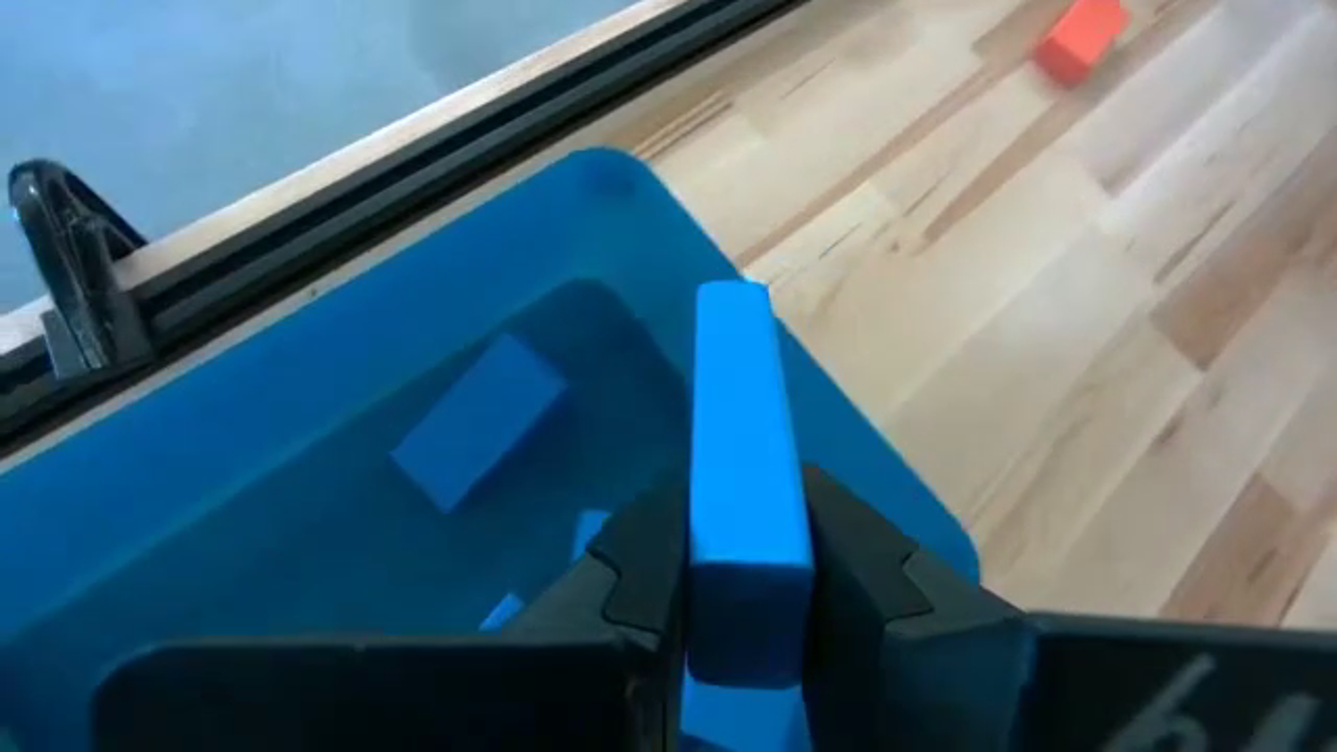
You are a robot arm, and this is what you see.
Operator: Can you estimate how wide the blue bar block at (x=740, y=450) actually is?
Robot: ~0.014m
Operator: Tell me which of the blue bar block at (x=740, y=450) and the black rail at (x=418, y=147) sits nearer to the lens.
Robot: the blue bar block
Operator: depth from camera for the red-orange block at (x=1083, y=36)
Robot: ~0.374m
